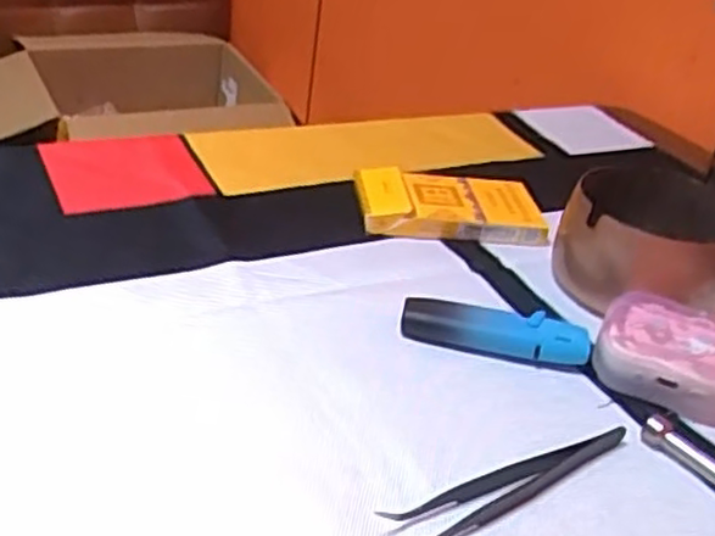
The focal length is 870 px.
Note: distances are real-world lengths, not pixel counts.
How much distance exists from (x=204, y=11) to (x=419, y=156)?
82.2 cm

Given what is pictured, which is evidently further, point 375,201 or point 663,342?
point 375,201

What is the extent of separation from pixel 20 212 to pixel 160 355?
12.5 centimetres

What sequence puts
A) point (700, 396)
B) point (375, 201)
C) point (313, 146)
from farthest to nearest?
point (313, 146) > point (375, 201) > point (700, 396)

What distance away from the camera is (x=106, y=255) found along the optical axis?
0.415 meters

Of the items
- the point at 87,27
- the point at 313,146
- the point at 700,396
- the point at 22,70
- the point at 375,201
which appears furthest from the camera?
the point at 87,27

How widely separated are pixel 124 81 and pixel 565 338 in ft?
3.229

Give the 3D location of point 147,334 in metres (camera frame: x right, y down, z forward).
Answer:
(-0.093, 0.030, 0.386)

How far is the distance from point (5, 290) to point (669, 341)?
0.938 feet

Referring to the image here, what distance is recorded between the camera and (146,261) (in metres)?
0.413

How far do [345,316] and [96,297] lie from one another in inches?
4.43

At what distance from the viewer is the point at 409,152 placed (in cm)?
60.7

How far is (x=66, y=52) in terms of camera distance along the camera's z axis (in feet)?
3.939

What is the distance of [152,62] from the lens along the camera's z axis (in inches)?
46.71

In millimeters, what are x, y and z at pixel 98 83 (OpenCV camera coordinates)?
(-370, -263, 1235)

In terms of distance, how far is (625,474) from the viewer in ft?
1.119

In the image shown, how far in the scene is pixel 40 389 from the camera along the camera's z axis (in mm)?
386

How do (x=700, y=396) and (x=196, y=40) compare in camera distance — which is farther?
(x=196, y=40)

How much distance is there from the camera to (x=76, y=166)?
496mm

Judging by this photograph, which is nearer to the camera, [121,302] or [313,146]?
[121,302]

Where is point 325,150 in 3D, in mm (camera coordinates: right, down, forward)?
(-22, -80, 595)

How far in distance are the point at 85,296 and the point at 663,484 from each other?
0.830 ft

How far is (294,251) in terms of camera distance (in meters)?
0.446
